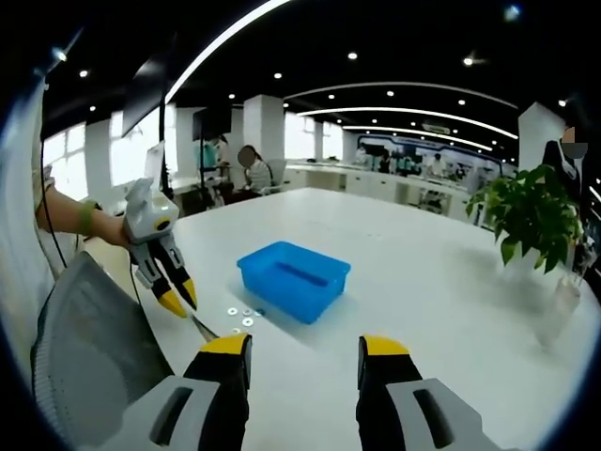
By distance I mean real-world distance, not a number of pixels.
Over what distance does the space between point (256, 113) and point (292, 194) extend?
11.118 feet

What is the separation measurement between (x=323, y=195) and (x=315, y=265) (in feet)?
2.65

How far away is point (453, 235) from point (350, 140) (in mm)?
5454

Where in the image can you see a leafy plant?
[531, 210]

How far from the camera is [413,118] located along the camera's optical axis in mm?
3920

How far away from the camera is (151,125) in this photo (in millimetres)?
2614

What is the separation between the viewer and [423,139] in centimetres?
406.8

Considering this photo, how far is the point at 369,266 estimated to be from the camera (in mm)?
426

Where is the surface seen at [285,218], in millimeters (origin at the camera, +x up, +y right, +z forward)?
(84, -62, 728)

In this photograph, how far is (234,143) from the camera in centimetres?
410.6

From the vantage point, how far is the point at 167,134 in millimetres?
2996

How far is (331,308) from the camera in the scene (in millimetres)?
308

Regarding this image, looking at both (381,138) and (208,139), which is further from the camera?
(381,138)

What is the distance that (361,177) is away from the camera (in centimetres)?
262.9

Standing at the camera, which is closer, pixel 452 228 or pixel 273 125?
pixel 452 228

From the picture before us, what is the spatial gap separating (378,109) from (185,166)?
4.72 metres

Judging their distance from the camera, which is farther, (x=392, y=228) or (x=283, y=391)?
(x=392, y=228)

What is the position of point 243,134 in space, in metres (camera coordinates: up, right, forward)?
(2.368, -1.317, 3.821)
